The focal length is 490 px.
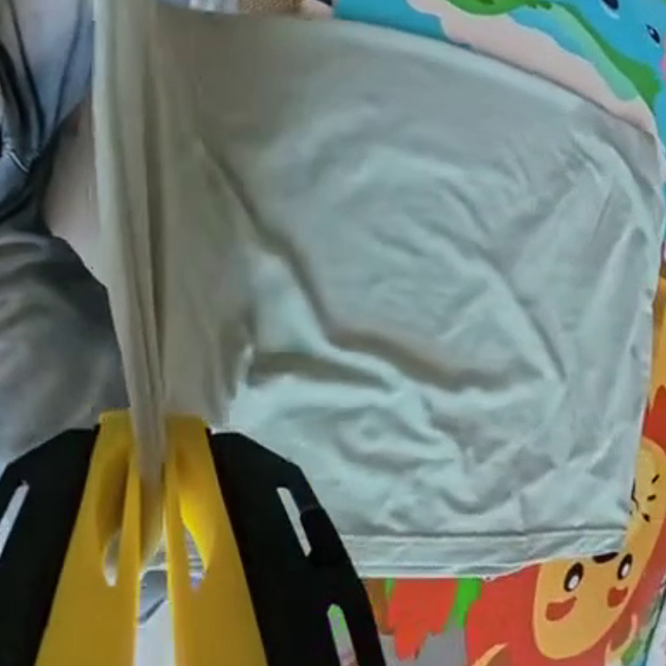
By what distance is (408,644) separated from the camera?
40.4cm

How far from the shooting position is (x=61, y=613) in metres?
0.05

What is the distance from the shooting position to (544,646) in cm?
48.3

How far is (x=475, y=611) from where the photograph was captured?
434 millimetres

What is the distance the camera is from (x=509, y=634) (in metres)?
0.46

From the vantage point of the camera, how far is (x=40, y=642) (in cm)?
4.9

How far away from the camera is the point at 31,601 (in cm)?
5.4
